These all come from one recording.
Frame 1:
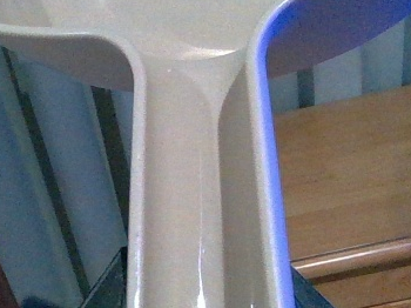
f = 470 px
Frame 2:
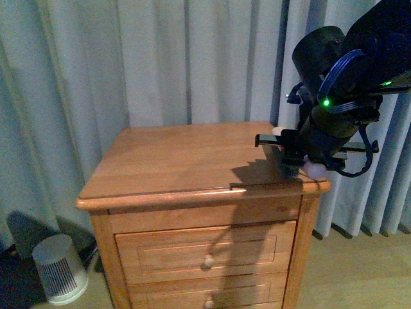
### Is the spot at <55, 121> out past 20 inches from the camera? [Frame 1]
yes

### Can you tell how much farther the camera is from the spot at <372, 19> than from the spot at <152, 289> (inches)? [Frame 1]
about 1.4 inches

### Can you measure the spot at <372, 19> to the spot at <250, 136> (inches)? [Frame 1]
about 2.0 inches

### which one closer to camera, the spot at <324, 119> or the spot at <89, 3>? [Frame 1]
the spot at <89, 3>

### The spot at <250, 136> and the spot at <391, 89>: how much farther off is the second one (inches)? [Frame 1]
about 31.5 inches

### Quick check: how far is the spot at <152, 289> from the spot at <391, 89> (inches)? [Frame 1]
about 35.0 inches

